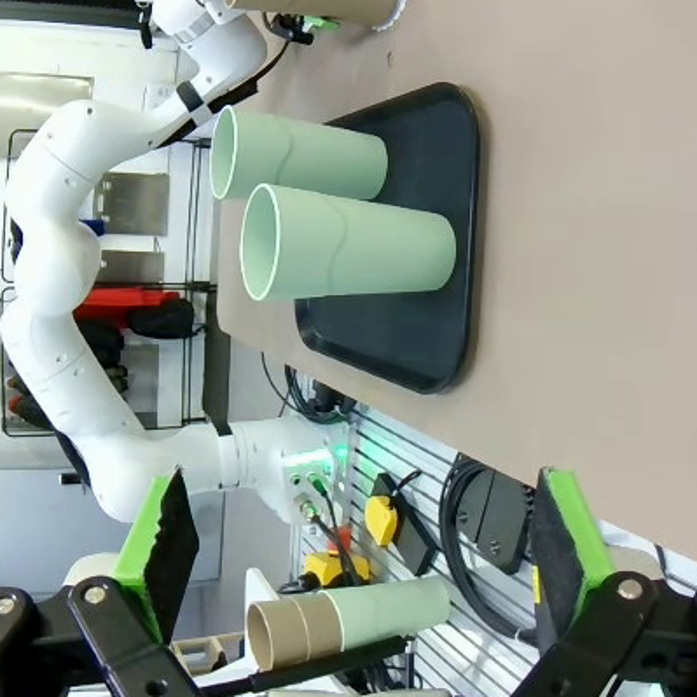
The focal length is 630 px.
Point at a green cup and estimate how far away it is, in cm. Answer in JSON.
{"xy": [311, 243], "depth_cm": 44.1}
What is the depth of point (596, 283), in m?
0.38
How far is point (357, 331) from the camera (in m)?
0.66
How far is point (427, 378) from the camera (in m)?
0.54
